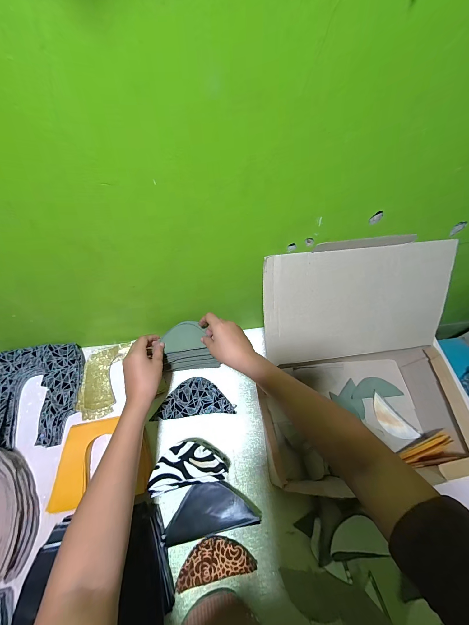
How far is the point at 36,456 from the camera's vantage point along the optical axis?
1.581ft

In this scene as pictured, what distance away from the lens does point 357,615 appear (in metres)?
0.362

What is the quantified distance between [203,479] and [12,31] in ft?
1.640

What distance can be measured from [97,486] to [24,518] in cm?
22.1

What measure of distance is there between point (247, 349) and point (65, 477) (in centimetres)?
37.9

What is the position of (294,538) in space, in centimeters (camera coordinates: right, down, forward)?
(9.8, 36.9, 40.4)

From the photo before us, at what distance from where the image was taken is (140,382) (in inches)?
15.10

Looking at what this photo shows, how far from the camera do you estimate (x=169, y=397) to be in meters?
0.488

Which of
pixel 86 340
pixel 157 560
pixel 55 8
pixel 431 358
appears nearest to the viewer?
pixel 55 8

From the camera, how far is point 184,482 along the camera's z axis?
0.378 m

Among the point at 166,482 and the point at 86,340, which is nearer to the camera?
the point at 166,482

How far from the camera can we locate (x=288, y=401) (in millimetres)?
344

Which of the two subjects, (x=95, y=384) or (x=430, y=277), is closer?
(x=430, y=277)

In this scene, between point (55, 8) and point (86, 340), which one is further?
point (86, 340)

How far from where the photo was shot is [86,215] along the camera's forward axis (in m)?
0.279

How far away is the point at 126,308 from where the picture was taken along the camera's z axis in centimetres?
44.5

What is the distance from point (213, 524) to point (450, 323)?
842mm

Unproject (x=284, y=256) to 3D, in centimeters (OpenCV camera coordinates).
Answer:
(7.5, -8.4, 37.2)

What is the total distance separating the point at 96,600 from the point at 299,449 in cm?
33.6

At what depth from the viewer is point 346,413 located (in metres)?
0.306

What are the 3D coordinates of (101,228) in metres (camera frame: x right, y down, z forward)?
(-0.158, -0.101, 0.294)

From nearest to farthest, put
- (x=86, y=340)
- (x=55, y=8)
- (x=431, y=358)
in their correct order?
(x=55, y=8) < (x=431, y=358) < (x=86, y=340)

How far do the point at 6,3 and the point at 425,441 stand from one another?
703 millimetres
